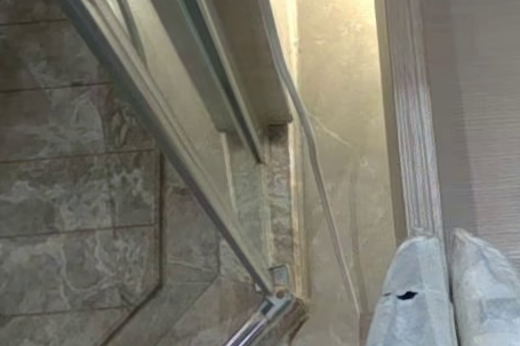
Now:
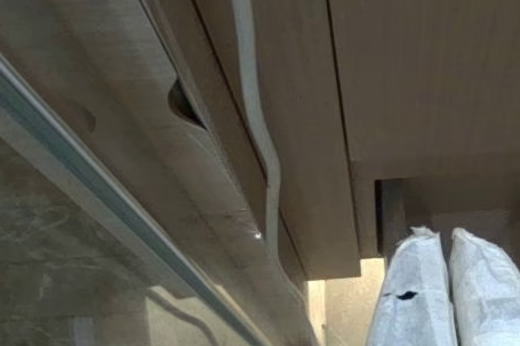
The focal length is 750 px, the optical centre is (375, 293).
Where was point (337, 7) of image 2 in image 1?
out of view
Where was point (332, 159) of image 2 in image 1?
out of view
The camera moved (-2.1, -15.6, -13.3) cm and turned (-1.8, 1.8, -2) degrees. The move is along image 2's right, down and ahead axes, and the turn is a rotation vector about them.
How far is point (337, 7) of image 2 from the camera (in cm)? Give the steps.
Match in image 1: out of view, so can't triangulate
Depth ≈ 21.3 cm
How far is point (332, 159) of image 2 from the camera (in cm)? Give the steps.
Match in image 1: out of view, so can't triangulate
Depth ≈ 31.4 cm
